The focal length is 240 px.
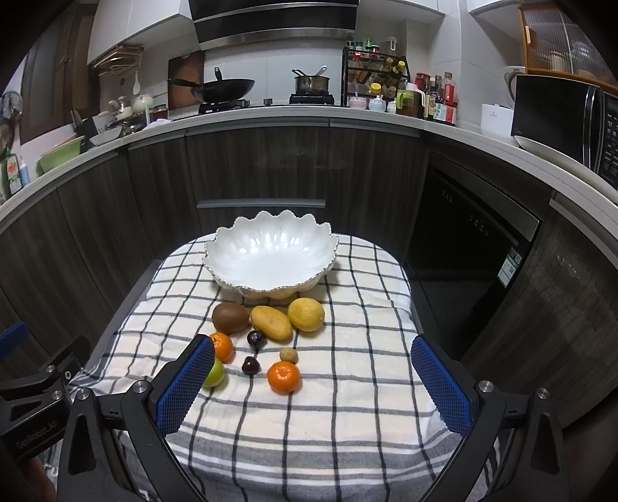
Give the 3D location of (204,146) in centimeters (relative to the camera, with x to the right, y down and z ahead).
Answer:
(-44.6, -49.2, 82.1)

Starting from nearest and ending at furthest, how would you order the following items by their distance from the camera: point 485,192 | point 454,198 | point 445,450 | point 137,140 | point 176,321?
point 445,450, point 176,321, point 485,192, point 454,198, point 137,140

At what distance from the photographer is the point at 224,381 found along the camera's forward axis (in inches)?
12.10

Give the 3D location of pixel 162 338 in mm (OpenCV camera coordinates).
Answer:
(-270, 132, 355)

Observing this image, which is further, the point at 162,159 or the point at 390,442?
the point at 162,159

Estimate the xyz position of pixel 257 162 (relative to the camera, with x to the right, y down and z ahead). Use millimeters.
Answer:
(-220, -411, 875)

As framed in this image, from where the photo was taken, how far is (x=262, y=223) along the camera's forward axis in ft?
1.95

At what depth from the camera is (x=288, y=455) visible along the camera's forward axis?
0.742 ft

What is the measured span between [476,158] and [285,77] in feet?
3.81

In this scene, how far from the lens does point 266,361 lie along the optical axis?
0.34 metres

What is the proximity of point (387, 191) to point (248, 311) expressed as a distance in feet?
2.53

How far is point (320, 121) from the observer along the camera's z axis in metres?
0.77

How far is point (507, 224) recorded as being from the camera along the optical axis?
0.40 m

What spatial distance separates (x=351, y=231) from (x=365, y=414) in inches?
34.08

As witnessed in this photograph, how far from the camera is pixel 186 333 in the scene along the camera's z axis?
373mm

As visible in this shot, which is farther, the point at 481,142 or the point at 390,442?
the point at 481,142

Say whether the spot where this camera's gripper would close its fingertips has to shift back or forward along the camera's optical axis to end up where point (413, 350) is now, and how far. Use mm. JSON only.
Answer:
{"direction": "back", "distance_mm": 27}

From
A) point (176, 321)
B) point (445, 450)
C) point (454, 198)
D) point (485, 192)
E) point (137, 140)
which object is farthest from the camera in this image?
point (137, 140)

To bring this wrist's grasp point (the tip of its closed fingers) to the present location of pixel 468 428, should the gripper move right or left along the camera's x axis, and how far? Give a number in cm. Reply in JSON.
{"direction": "right", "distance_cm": 5.0}

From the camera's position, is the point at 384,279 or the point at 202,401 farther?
the point at 384,279

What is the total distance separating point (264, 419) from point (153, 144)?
1117 mm

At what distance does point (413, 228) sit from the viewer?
101.6cm

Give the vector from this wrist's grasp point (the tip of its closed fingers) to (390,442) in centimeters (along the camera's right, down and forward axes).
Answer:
(10.1, 19.6, 10.8)

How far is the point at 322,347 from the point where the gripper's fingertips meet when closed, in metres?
0.26

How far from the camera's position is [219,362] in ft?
0.98

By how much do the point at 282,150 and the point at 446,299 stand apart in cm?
80.8

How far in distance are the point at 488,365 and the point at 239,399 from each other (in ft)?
1.85
